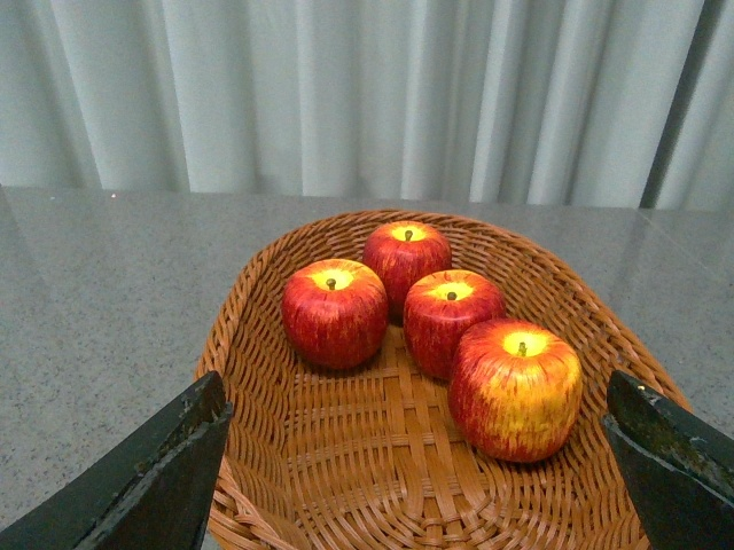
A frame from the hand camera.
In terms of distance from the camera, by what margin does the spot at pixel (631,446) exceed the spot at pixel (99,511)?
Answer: 1.0 in farther.
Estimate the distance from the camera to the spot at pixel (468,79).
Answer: Maybe 23.7 in.
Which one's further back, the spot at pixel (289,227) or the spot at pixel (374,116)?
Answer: It would be the spot at pixel (374,116).
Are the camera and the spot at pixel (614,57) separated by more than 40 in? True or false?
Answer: false
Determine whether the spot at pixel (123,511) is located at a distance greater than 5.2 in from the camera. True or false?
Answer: false
